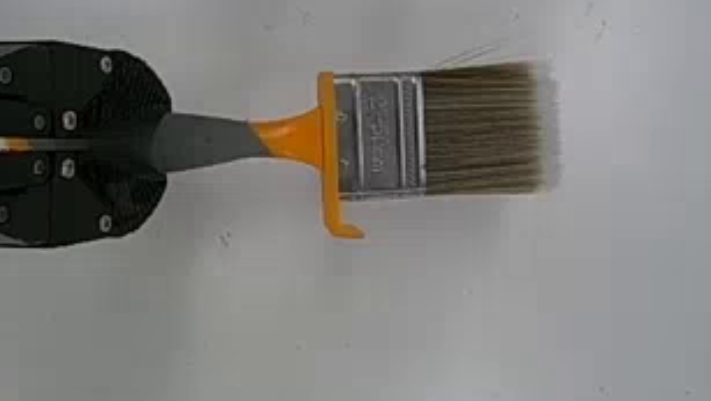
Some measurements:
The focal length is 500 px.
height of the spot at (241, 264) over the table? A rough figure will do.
About 0 centimeters
